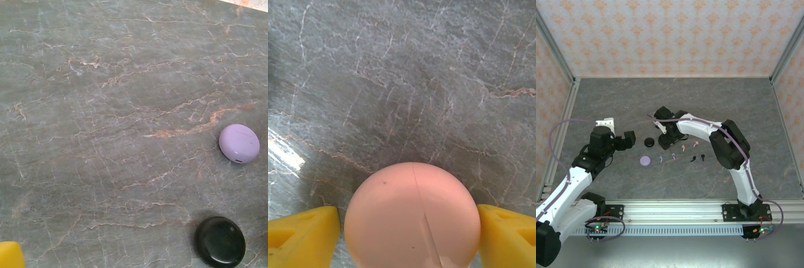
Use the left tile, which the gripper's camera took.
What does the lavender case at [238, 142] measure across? 4.9 centimeters
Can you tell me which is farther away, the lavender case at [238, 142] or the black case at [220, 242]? the lavender case
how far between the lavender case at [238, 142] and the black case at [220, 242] 11.8 centimeters
